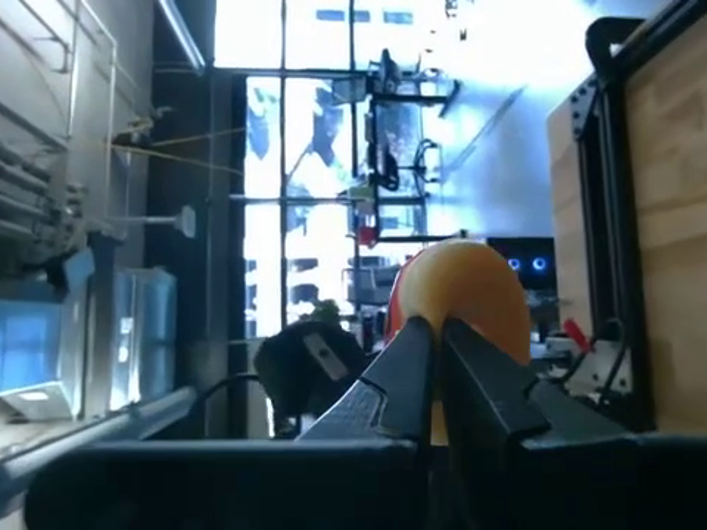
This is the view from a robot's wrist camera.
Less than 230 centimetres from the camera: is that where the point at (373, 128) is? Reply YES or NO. NO
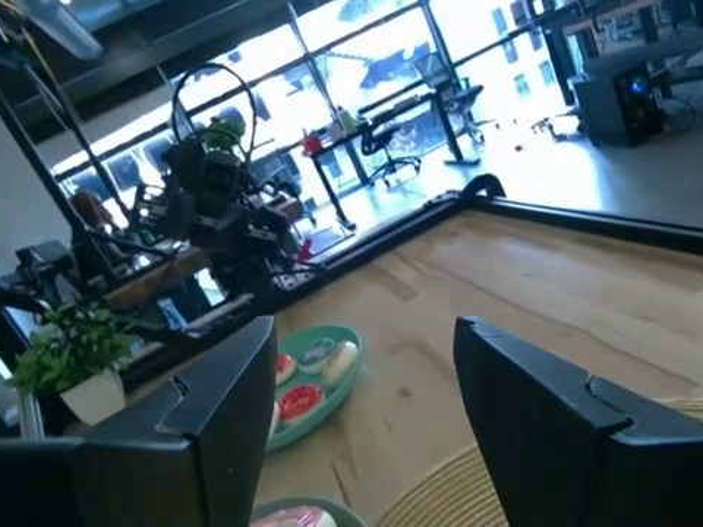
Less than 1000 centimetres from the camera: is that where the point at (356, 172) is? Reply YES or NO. YES
